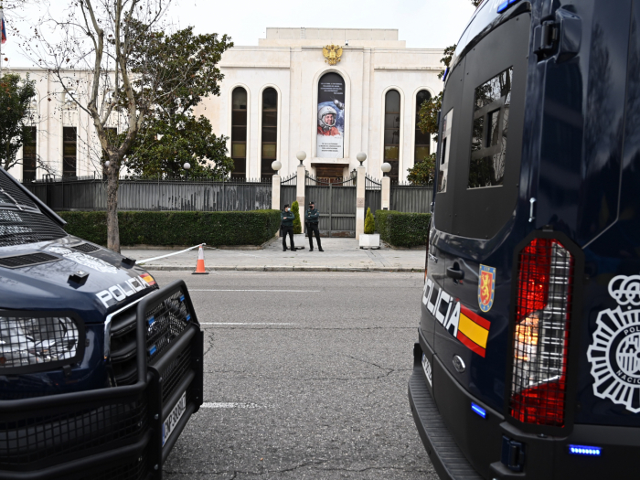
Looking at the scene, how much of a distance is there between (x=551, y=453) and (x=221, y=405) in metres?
2.95

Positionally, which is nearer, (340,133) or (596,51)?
(596,51)

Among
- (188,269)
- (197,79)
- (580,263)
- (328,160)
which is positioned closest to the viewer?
(580,263)

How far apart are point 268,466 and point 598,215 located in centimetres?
244

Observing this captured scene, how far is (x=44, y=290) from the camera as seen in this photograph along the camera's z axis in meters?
2.26

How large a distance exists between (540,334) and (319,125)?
4502cm

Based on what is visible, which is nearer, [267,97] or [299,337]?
[299,337]

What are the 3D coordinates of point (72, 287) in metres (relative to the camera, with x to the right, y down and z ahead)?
(-1.04, 0.20, 2.37)

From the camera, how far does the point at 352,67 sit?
45.2 metres

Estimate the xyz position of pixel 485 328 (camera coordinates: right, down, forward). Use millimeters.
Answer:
(702, 378, 2427)

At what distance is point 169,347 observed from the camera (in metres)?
2.94

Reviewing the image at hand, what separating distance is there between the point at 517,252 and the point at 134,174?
35.1 meters

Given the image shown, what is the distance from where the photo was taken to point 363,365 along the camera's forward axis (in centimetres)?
569

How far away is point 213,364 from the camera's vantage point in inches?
222

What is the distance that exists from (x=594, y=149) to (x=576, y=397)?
91cm

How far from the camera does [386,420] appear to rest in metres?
4.29

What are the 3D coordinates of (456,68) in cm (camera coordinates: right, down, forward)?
(80, -101, 334)

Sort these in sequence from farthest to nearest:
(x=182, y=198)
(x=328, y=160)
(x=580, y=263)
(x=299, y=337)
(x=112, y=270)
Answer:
1. (x=328, y=160)
2. (x=182, y=198)
3. (x=299, y=337)
4. (x=112, y=270)
5. (x=580, y=263)

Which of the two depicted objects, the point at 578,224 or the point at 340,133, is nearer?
the point at 578,224

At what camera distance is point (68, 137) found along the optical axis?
1945 inches

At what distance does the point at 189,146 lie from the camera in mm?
32269

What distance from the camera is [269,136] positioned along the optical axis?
47.5m

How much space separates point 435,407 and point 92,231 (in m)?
19.4
